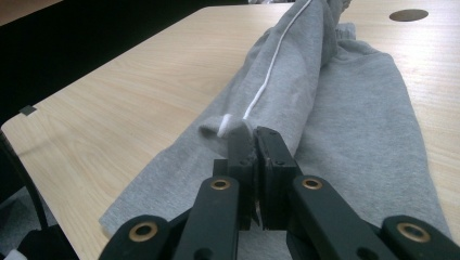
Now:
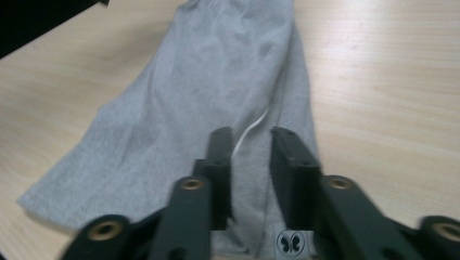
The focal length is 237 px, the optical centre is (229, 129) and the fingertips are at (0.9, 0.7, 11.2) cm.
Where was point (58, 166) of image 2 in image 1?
[130, 185]
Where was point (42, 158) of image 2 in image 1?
[126, 179]
